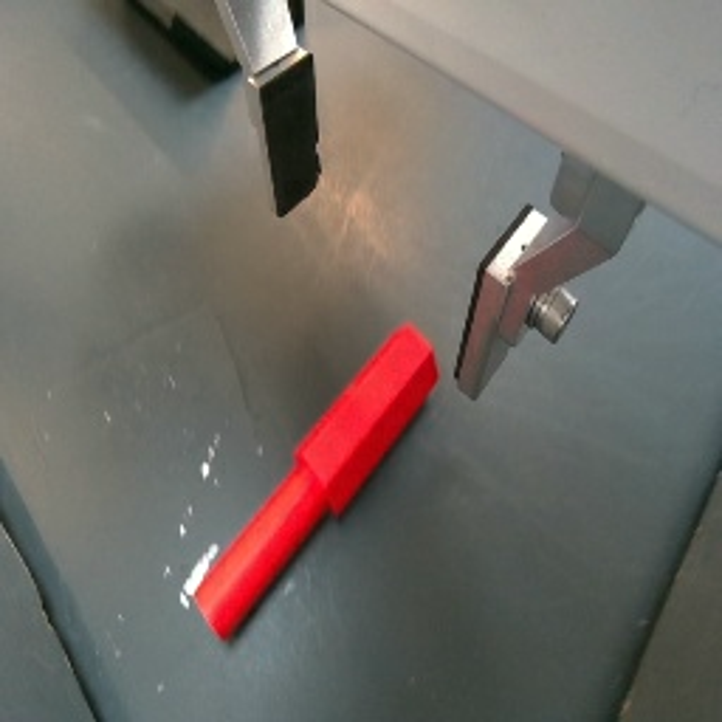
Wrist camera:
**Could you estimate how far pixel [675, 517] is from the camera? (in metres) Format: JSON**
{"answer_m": 0.158}

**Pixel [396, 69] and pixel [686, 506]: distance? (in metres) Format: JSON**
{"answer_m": 0.218}

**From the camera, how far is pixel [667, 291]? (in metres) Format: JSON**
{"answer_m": 0.198}

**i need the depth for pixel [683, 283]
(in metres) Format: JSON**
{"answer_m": 0.200}

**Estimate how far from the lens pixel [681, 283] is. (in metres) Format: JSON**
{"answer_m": 0.200}

